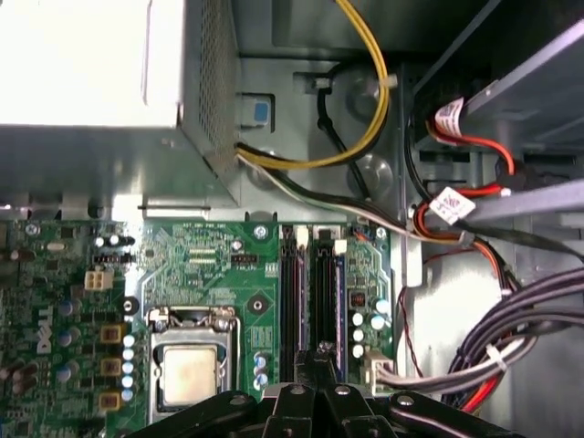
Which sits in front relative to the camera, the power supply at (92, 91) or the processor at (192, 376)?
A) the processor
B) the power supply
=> B) the power supply
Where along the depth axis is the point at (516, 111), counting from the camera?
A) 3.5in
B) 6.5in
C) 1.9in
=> B) 6.5in
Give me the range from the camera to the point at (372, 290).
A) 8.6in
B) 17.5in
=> A) 8.6in
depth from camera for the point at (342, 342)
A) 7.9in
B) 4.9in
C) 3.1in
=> A) 7.9in
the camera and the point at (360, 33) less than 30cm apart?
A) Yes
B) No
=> A) Yes
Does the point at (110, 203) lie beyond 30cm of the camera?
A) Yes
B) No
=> B) No
